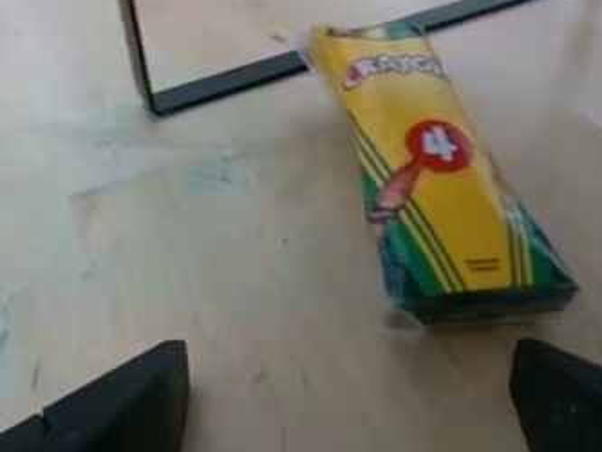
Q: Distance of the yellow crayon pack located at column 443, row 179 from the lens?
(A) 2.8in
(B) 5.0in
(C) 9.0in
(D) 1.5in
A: (B)
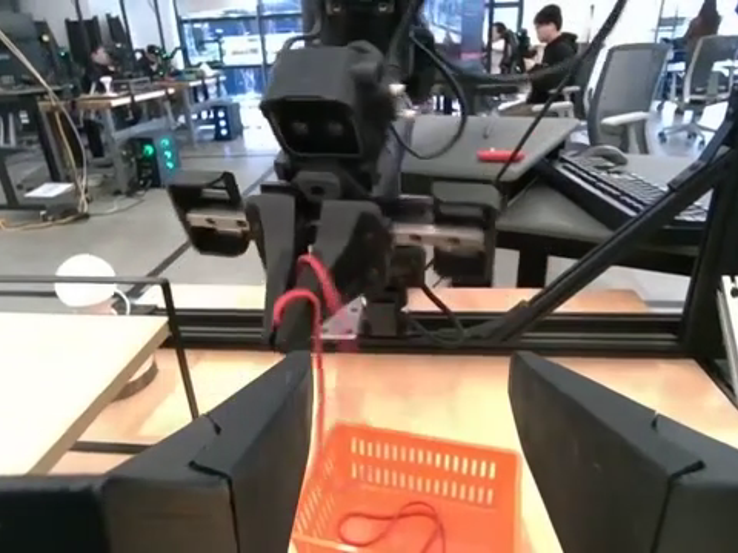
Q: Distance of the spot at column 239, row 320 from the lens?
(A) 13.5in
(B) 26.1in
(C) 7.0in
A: (B)
